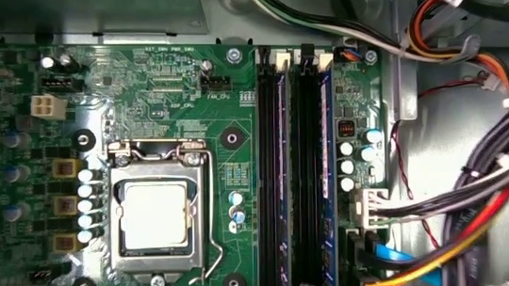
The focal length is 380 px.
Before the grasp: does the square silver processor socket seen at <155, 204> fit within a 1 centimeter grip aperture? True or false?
false
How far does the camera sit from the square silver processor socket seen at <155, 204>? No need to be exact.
18 centimeters
